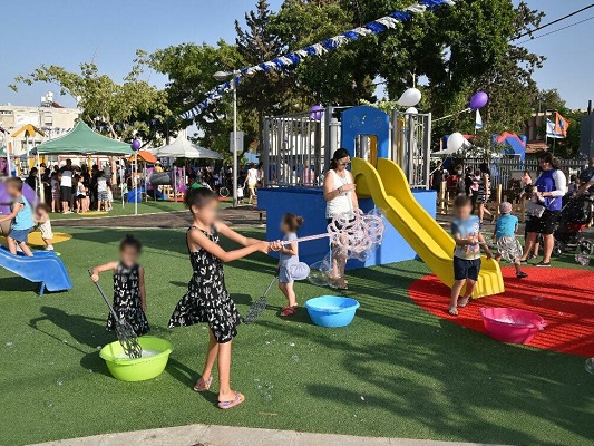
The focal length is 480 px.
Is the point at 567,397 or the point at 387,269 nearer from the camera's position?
the point at 567,397

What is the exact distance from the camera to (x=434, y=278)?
840cm

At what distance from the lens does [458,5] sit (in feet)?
78.6

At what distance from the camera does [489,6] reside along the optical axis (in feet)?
77.7

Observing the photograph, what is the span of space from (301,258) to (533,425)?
5.84m

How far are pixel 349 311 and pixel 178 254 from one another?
5.57m

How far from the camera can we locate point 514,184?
760 inches

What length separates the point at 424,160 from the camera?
9.88 meters

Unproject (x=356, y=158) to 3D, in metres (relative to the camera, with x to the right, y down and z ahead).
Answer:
(1.02, -1.11, 8.43)

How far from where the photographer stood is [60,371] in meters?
4.58

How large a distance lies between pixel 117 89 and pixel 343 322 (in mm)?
26709

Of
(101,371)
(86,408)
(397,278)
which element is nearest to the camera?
(86,408)

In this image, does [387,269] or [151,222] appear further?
[151,222]

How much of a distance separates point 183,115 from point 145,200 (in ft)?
20.2

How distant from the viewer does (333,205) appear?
22.8ft

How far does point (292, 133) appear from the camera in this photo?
33.4ft

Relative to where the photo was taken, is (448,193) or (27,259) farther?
(448,193)

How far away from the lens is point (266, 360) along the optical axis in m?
4.85

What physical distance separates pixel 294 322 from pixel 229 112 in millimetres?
33565

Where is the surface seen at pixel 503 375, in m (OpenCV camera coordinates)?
(1.92, 1.42, 4.58)

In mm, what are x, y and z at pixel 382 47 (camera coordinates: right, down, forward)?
(4500, -9225, 25561)

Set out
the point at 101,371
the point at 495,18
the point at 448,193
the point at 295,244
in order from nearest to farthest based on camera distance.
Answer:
the point at 101,371 < the point at 295,244 < the point at 448,193 < the point at 495,18

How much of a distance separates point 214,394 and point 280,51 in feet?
108
